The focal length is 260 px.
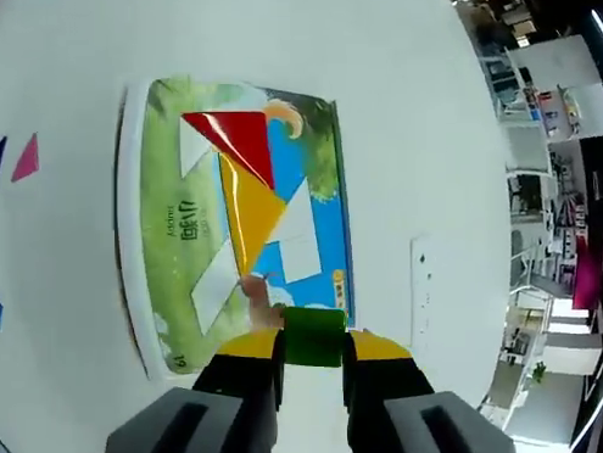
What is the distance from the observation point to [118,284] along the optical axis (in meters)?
0.140

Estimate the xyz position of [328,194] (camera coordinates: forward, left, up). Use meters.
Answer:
(0.202, -0.021, 0.026)

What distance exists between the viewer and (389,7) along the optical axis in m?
0.315

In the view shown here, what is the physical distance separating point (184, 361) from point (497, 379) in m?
4.510

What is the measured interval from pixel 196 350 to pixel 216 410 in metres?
0.109

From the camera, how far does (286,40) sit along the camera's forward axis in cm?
20.8

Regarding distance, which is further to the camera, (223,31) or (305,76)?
(305,76)

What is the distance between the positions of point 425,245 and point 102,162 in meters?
0.365

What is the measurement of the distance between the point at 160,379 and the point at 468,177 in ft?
1.784

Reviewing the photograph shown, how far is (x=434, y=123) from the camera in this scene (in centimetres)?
35.0

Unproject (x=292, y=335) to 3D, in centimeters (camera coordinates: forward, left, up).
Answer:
(12.0, 0.5, -5.4)

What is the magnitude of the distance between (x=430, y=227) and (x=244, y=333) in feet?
0.929

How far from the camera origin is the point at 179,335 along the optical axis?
5.47 inches

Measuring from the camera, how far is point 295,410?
0.211 metres

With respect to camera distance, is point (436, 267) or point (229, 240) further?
point (436, 267)

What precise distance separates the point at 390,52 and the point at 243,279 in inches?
14.19

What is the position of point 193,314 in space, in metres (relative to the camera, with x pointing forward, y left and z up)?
(0.145, 0.068, -0.056)

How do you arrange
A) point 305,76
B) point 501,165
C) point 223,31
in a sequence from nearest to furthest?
point 223,31 < point 305,76 < point 501,165

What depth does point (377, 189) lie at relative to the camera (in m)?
0.267

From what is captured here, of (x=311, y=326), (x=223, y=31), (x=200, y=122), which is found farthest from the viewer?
(x=223, y=31)

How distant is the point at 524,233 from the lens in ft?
6.245

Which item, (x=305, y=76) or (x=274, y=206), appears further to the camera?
(x=305, y=76)

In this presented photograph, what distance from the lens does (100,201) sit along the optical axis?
0.440 ft
